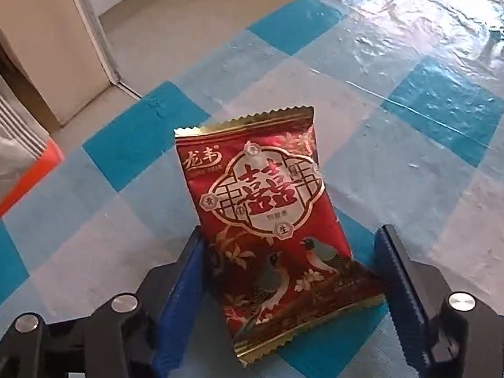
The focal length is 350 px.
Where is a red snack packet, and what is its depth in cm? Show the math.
Pixel: (268, 217)
Endpoints: (212, 246), (333, 210)
Size in pixels = sqrt((333 - 212)**2 + (246 - 210)**2) = 126 px
Actual size ~ 4.0 cm
Distance from the camera = focal length * actual size / size in pixels = 350 * 4.0 / 126 = 11.1 cm
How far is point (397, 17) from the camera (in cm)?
21.3
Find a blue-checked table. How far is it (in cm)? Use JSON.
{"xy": [468, 107], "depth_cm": 16.7}
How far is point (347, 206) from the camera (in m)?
0.14
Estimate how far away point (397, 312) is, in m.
0.09
